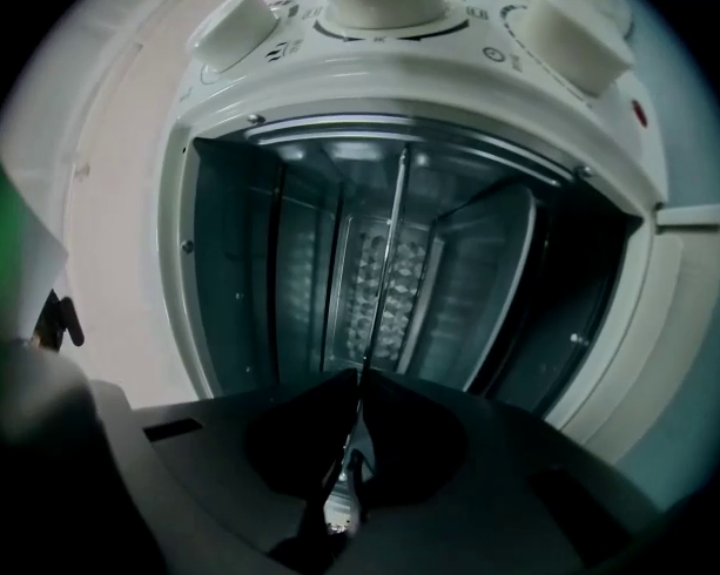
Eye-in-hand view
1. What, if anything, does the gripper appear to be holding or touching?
The gripper's jaws appear to be closed on a thin metal rod.
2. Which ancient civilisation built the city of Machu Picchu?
Machu Picchu was built by the Inca civilisation.
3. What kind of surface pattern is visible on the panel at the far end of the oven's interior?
A raised, faceted geometric pattern
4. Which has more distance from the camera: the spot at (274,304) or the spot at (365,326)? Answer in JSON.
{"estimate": "spot at (365,326)"}
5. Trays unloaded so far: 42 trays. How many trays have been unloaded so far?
42 trays
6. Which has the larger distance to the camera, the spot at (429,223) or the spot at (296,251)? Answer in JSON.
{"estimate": "spot at (429,223)"}
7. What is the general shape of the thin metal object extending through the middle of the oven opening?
Long, straight and slender
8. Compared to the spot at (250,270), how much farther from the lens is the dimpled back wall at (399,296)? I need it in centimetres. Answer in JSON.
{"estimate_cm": 17.8}
